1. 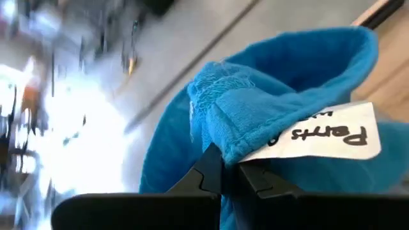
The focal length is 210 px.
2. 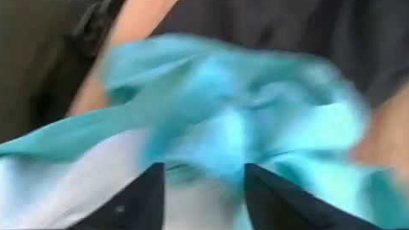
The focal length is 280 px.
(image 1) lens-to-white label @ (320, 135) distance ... 3.1 inches.
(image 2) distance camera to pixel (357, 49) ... 11.9 inches.
